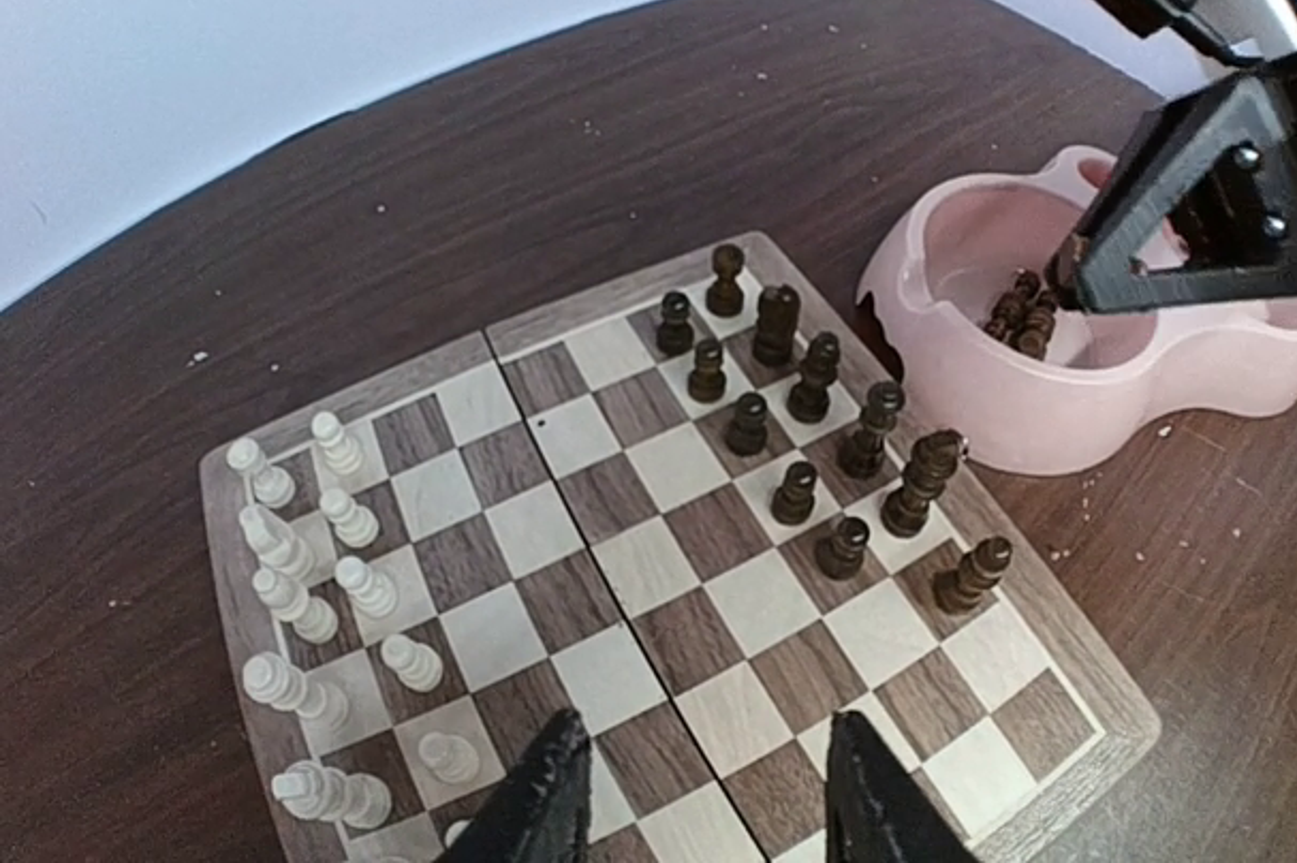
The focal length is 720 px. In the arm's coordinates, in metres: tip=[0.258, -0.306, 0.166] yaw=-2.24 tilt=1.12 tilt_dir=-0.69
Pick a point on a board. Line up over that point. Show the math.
Board: pixel (582, 547)
Going straight down, the gripper lands at: (695, 813)
Gap right in the image: about -0.041 m
Gap up in the image: about 0.090 m
Image right, in the arm's axes = (cos(yaw), sin(yaw)) = (cos(-2.24), sin(-2.24)) = (-0.620, -0.784)
Image up, in the arm's axes = (-sin(yaw), cos(yaw)) = (0.784, -0.620)
Move = gap right * image right + gap up * image up = -0.041 * (-0.620, -0.784) + 0.090 * (0.784, -0.620) = (0.096, -0.024) m
Target = tip + move = (0.258, -0.306) + (0.096, -0.024) = (0.354, -0.330) m
Length of the move = sqrt(0.096^2 + (-0.024)^2) = 0.099 m
Lined up before moving (within 0.02 m)? 0.099 >= 0.02, so no
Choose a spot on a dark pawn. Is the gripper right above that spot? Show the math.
Dark pawn: pixel (838, 554)
Going straight down, the gripper lands at: (695, 813)
Gap right in the image: about 0.047 m
Gap up in the image: about 0.083 m
Image right, in the arm's axes = (cos(yaw), sin(yaw)) = (cos(-2.24), sin(-2.24)) = (-0.620, -0.784)
Image up, in the arm's axes = (-sin(yaw), cos(yaw)) = (0.784, -0.620)
Move = gap right * image right + gap up * image up = 0.047 * (-0.620, -0.784) + 0.083 * (0.784, -0.620) = (0.036, -0.088) m
Target = tip + move = (0.258, -0.306) + (0.036, -0.088) = (0.294, -0.394) m
Length of the move = sqrt(0.036^2 + (-0.088)^2) = 0.095 m
Lined up (within 0.02 m)? 0.095 >= 0.02, so no
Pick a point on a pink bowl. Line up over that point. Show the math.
Pink bowl: pixel (1052, 415)
Going straight down, the gripper lands at: (695, 813)
Gap right in the image: about 0.146 m
Gap up in the image: about 0.144 m
Image right, in the arm's axes = (cos(yaw), sin(yaw)) = (cos(-2.24), sin(-2.24)) = (-0.620, -0.784)
Image up, in the arm's axes = (-sin(yaw), cos(yaw)) = (0.784, -0.620)
Move = gap right * image right + gap up * image up = 0.146 * (-0.620, -0.784) + 0.144 * (0.784, -0.620) = (0.022, -0.204) m
Target = tip + move = (0.258, -0.306) + (0.022, -0.204) = (0.280, -0.510) m
Length of the move = sqrt(0.022^2 + (-0.204)^2) = 0.205 m
Lined up before moving (within 0.02 m)? 0.205 >= 0.02, so no
